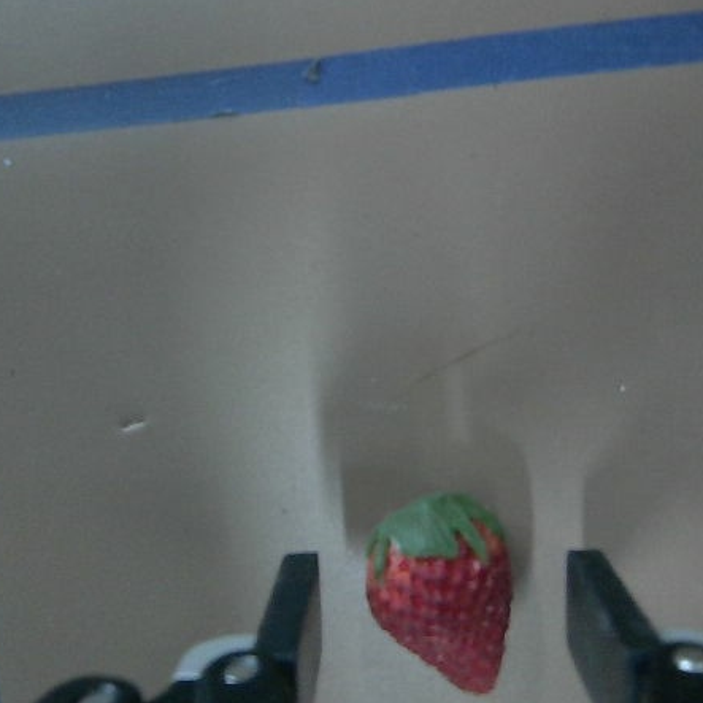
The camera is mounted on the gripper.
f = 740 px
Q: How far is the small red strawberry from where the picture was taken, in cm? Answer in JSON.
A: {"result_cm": 14.4}
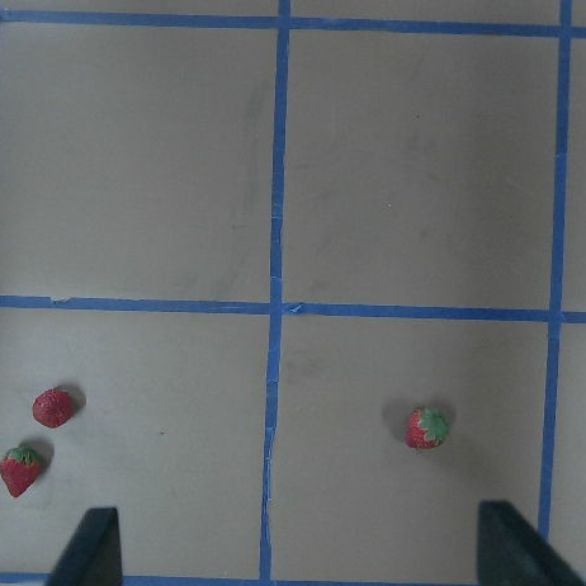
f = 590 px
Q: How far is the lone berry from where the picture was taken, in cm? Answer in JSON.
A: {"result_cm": 47.6}
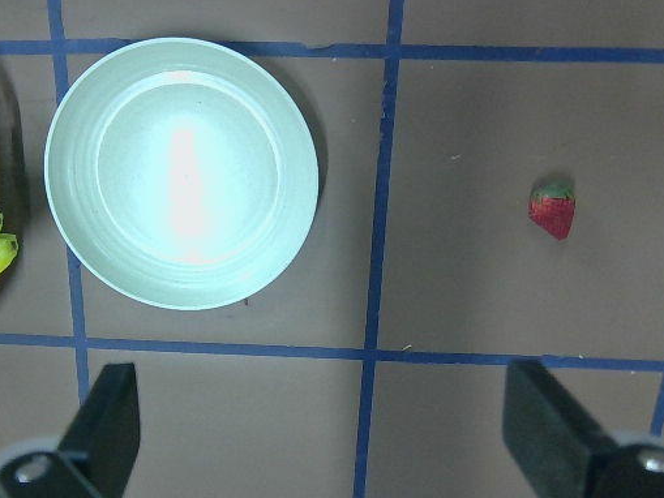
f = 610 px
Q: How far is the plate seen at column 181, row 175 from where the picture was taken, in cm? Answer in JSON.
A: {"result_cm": 45.4}
